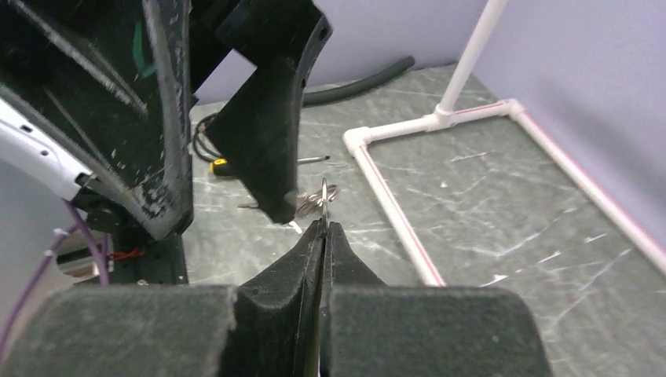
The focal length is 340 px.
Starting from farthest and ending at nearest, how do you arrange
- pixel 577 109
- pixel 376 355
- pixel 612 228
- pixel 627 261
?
pixel 577 109, pixel 612 228, pixel 627 261, pixel 376 355

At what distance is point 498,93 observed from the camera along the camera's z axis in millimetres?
784

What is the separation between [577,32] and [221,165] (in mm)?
660

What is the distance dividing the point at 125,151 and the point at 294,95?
0.102 metres

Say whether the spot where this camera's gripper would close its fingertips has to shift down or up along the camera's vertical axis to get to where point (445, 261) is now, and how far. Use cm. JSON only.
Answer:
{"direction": "down", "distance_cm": 9.4}

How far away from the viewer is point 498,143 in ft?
2.242

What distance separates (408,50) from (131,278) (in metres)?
0.715

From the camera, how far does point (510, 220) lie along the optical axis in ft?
1.870

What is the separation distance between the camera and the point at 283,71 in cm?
18.9

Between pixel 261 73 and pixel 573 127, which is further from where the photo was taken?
pixel 573 127

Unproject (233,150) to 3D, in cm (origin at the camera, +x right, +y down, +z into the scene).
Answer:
(-6.0, -2.1, 19.4)

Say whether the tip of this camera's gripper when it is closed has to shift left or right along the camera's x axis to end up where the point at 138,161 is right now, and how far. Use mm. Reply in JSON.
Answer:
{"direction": "left", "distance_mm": 55}

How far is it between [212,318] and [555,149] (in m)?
0.773

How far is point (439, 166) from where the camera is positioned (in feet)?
2.066

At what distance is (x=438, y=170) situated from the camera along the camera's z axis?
0.622m

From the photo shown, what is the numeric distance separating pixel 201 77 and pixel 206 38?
0.092 feet

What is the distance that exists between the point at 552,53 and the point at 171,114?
75.4 centimetres

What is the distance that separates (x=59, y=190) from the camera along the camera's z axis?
0.353 metres

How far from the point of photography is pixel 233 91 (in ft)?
2.259

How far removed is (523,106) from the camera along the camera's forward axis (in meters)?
0.731

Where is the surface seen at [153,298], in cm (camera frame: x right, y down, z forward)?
(-1.8, 1.1, 3.3)

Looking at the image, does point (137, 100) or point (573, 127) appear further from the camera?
point (573, 127)

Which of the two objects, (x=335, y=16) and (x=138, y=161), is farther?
(x=335, y=16)

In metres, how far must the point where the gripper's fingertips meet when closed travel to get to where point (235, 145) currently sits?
0.081

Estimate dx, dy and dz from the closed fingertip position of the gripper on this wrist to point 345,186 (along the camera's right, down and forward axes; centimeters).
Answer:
(1.6, -1.9, 42.8)

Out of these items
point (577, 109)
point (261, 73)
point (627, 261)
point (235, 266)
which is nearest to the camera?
point (261, 73)

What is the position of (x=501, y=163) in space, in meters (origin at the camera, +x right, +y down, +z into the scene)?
(0.311, -0.044, 0.651)
